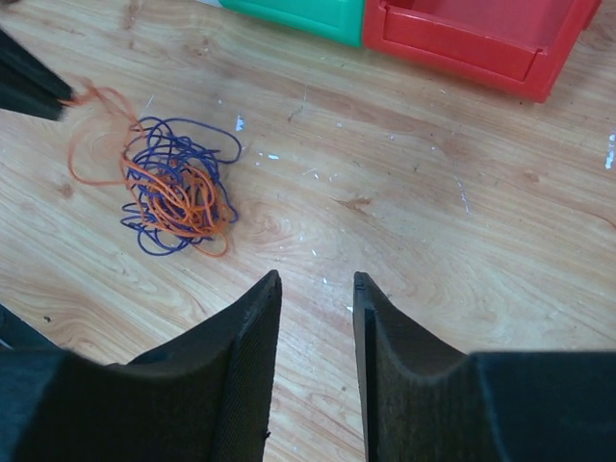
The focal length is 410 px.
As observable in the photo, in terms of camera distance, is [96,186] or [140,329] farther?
[96,186]

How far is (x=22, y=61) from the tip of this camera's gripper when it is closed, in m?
0.14

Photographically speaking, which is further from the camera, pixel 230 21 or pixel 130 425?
pixel 230 21

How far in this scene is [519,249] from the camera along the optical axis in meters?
0.24

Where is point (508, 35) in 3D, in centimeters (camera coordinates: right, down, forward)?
(13.3, -13.0, 26.3)

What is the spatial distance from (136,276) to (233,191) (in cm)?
10.5

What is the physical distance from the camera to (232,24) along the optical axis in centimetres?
34.4

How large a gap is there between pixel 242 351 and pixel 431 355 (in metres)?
0.04

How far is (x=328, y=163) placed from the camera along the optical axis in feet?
0.97

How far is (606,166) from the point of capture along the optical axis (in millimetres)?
233

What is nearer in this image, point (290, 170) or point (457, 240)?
point (457, 240)

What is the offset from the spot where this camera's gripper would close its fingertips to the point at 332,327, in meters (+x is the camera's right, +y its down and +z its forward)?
(0.013, 0.046, 0.126)

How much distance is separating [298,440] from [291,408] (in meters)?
0.02

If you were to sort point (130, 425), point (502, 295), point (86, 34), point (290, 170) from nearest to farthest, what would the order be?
1. point (130, 425)
2. point (502, 295)
3. point (290, 170)
4. point (86, 34)

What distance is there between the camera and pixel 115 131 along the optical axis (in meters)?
0.37

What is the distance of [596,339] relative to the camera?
0.22 meters

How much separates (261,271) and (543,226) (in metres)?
0.19

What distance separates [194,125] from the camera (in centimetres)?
34.0

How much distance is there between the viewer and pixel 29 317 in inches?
14.46

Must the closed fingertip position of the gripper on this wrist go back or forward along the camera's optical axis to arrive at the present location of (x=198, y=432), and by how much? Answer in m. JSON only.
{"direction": "back", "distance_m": 0.091}

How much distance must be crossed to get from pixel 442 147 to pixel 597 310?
0.13 meters

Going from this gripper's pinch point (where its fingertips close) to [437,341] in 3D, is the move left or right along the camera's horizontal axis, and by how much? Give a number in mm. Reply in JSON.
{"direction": "right", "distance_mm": 23}

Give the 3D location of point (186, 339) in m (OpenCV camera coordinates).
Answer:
(-0.026, 0.023, 0.089)

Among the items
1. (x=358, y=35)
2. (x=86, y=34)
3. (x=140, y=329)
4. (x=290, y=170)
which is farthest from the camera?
(x=86, y=34)

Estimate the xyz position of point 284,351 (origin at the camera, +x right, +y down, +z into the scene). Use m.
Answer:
(-0.015, 0.082, 0.284)

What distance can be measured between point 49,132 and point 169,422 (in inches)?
16.66

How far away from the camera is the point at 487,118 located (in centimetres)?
26.1
